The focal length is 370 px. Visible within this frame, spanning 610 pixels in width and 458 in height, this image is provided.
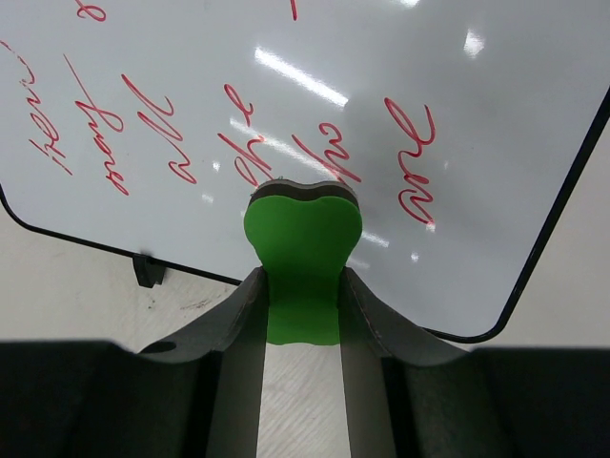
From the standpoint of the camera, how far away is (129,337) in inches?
13.19

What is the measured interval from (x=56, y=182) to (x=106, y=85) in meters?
0.10

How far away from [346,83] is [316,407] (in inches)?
9.76

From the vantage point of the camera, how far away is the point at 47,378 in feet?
0.11

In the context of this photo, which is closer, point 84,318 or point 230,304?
point 230,304

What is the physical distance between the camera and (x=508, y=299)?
242mm

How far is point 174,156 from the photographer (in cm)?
25.6

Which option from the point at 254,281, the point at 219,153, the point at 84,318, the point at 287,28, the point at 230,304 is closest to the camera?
the point at 230,304

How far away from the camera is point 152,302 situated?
1.101ft

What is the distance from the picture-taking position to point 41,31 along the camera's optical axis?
0.780 feet

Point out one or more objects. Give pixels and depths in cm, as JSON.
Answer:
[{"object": "small green eraser block", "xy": [302, 230], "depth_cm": 13.6}]

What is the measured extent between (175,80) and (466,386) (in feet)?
0.80

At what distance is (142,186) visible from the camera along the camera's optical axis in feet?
0.90

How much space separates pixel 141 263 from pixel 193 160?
108mm

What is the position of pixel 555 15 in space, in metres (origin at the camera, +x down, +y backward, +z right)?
(-0.099, -0.168, 0.114)

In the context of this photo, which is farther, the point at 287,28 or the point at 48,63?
the point at 48,63

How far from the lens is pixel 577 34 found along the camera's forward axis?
0.555 feet

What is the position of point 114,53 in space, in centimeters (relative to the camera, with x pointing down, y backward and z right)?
(-11.3, -23.2, -12.1)
